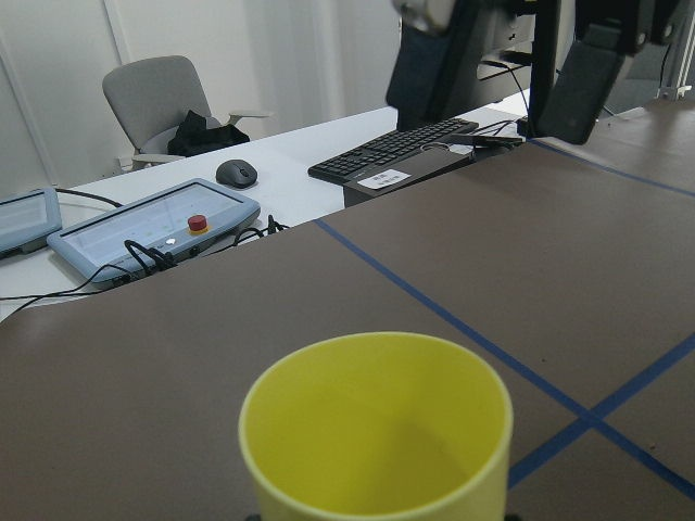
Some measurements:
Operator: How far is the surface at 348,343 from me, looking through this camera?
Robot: 17.1 cm
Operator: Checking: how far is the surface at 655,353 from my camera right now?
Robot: 39.9 cm
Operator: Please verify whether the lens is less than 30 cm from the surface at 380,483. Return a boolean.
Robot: true
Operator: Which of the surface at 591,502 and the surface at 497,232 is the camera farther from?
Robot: the surface at 497,232
